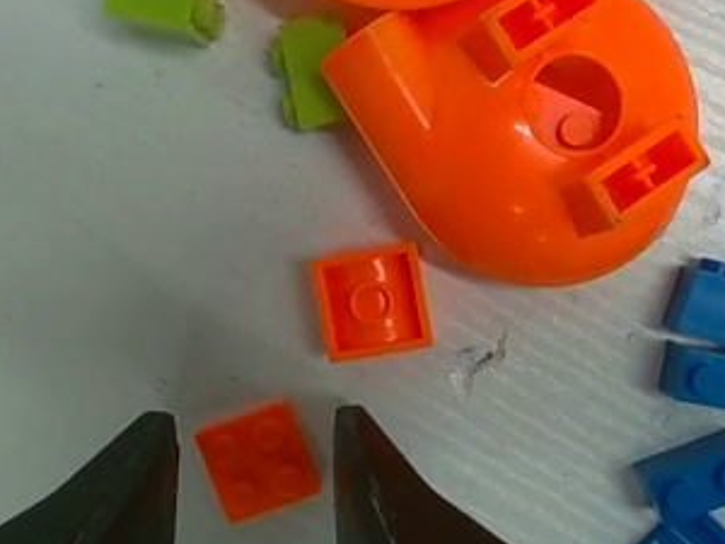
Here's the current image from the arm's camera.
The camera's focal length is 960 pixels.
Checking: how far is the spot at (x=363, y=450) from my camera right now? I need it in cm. Maybe 11.9 centimeters.
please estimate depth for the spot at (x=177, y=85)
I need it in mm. Somewhere near 151 millimeters.
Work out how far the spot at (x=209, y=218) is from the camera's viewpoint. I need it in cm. Roughly 15.2 centimeters.
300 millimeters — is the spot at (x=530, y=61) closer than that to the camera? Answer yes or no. yes
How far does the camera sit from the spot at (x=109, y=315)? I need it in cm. It's roughly 15.4 centimeters from the lens.
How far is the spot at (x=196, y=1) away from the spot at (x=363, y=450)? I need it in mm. Estimated: 67 millimeters.
